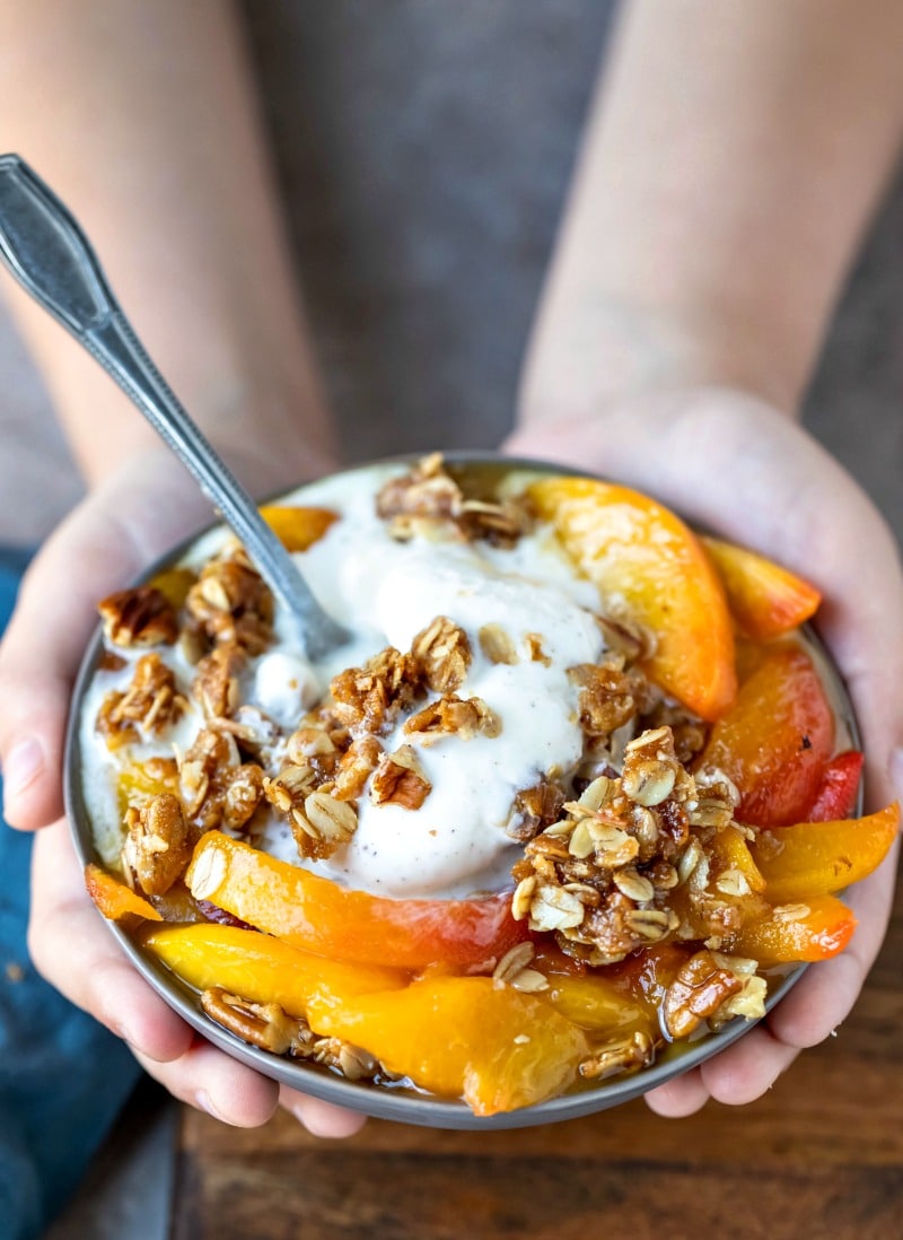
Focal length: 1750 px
Operator: The gray ceramic bowl: how wide?
Robot: Width-wise, the gray ceramic bowl comes in at 12.4 cm.
Operator: The pecan piece at (233, 604): how wide?
Robot: Width-wise, the pecan piece at (233, 604) comes in at 1.7 cm.
Operator: The chopped nut at (156, 844): how wide?
Robot: Width-wise, the chopped nut at (156, 844) comes in at 1.3 cm.
Operator: What does the sliced peach at (347, 913) measure lengthwise?
Robot: In real life, the sliced peach at (347, 913) is about 6.2 cm long.
Operator: Along its longest axis, how long is the chopped nut at (156, 844)?
Robot: The physical length of the chopped nut at (156, 844) comes to roughly 2.0 cm.
